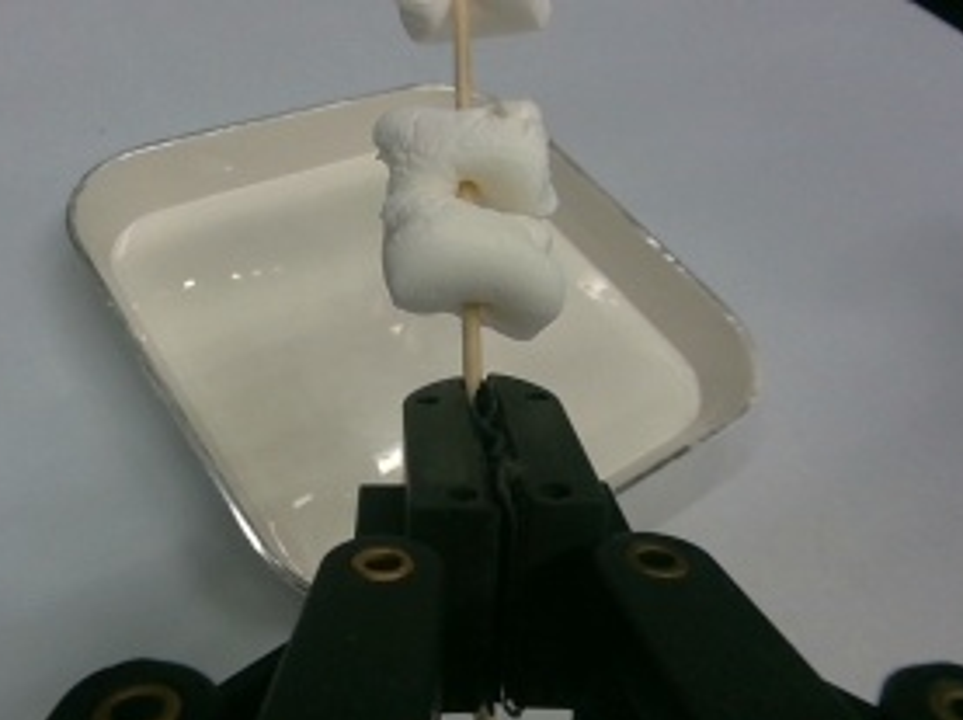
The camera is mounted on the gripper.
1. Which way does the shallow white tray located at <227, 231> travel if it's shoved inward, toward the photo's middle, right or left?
right
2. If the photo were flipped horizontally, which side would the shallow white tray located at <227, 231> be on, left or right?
right
